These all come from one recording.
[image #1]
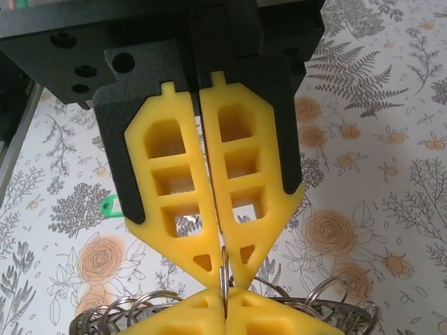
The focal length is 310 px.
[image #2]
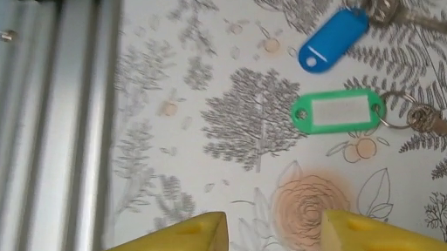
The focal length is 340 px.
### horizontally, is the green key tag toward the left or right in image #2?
Right

